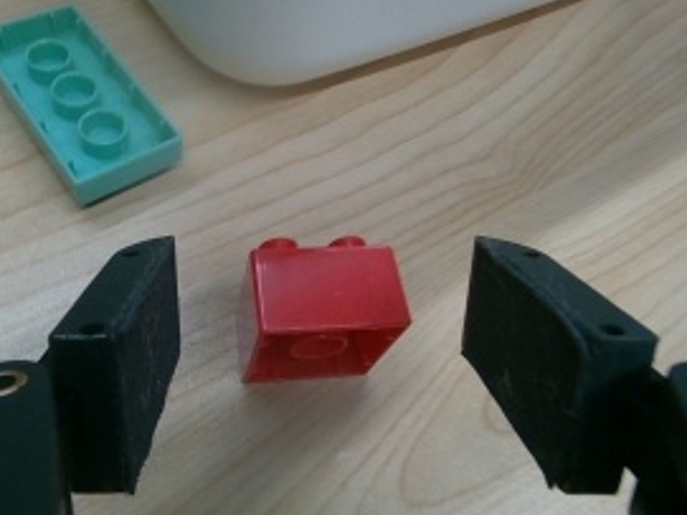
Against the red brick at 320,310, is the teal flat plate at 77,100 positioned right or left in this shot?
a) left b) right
a) left
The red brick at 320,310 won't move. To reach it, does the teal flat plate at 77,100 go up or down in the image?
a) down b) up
a) down
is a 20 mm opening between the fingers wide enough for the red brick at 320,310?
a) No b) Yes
a) No
